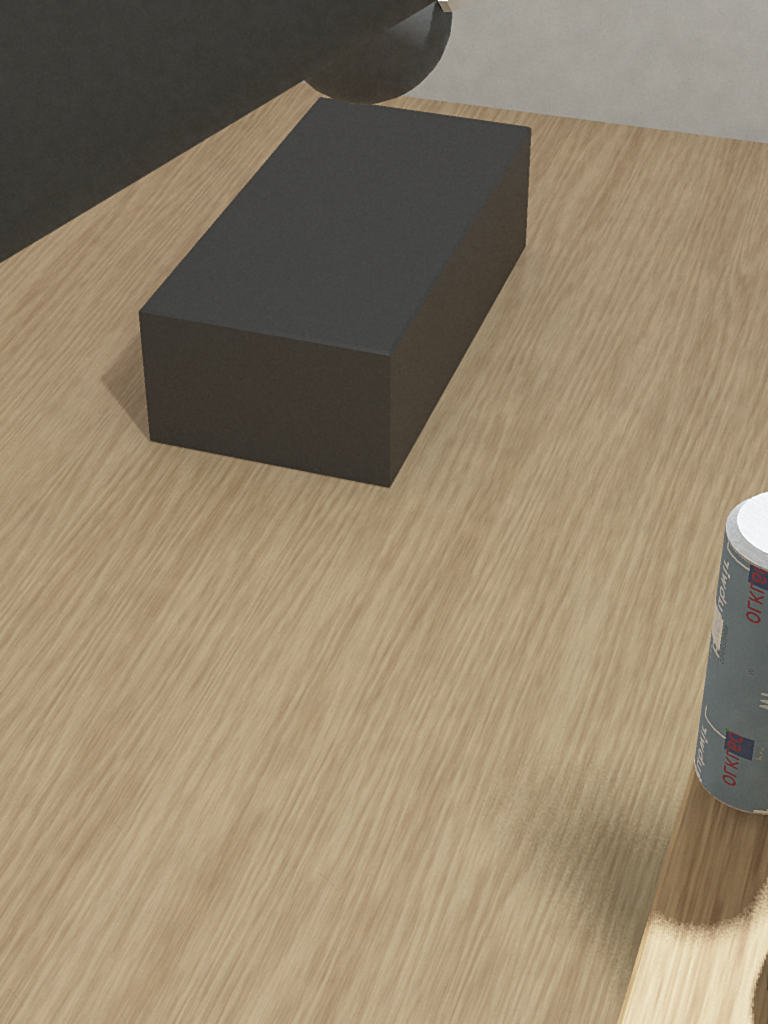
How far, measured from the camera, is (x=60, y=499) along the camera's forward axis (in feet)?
8.315

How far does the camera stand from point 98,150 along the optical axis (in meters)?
0.284

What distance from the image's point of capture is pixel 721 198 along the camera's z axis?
320.8cm

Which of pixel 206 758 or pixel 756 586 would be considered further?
pixel 206 758

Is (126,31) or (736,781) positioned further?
(736,781)

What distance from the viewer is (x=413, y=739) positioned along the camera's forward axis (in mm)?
2169

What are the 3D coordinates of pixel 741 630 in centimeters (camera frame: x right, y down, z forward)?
(13.8, 4.6, 74.6)

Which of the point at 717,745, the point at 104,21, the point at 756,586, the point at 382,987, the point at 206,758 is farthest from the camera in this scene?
the point at 206,758

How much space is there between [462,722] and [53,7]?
1.953m

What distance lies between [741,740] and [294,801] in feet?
4.452

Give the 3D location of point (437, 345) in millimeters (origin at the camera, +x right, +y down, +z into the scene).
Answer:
(73, -228, 2645)

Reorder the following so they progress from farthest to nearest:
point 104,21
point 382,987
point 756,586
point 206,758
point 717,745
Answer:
point 206,758
point 382,987
point 717,745
point 756,586
point 104,21

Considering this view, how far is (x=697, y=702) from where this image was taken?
221.8 centimetres

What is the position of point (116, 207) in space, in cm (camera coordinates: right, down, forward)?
(-44.2, -50.3, 318.5)

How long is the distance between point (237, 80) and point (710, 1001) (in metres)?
0.519

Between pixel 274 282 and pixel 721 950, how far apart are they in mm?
1903

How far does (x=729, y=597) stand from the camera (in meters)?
0.746

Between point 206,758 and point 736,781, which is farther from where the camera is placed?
point 206,758

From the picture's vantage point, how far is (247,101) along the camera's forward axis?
0.302 m

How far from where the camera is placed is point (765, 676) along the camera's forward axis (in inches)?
29.58

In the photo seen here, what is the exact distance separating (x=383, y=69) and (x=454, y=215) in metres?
1.953

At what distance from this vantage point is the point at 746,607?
29.09 inches

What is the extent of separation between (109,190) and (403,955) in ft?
5.563
